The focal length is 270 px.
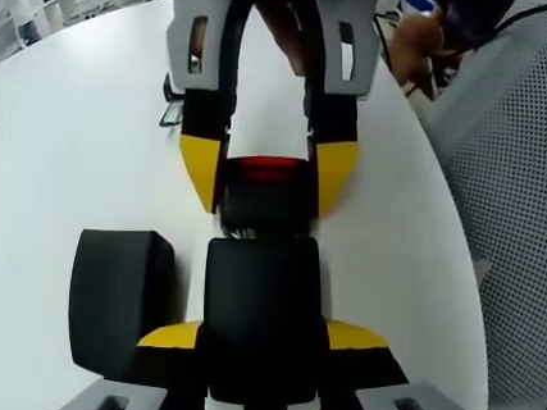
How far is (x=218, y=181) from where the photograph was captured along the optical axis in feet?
0.487

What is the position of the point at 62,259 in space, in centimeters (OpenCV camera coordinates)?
(-14.2, 4.0, 14.0)

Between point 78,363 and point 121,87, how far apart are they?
0.259 m

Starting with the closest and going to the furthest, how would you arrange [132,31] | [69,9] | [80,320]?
1. [80,320]
2. [132,31]
3. [69,9]

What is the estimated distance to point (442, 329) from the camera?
0.126 meters

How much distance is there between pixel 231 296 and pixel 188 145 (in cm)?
7.8

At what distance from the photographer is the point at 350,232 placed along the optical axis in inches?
6.27

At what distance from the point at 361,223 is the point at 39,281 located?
0.728 feet

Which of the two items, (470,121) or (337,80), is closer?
(337,80)

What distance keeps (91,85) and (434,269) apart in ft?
1.238

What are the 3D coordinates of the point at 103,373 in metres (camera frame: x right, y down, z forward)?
(-0.080, 0.083, 0.093)

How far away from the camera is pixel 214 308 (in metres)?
0.103

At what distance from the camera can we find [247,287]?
10.6 cm

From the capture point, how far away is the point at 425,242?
15.5 cm

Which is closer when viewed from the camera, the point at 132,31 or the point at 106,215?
the point at 106,215

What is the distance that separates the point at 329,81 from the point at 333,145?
0.033 m

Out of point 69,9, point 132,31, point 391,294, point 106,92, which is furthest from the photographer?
point 69,9

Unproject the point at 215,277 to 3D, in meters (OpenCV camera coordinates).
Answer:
(-0.024, 0.030, 0.109)

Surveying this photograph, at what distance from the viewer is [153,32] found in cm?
31.9

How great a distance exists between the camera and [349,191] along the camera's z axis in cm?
17.4

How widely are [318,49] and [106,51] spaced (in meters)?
0.350

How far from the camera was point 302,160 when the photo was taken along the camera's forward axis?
0.497 ft

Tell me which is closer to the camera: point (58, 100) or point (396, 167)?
point (396, 167)
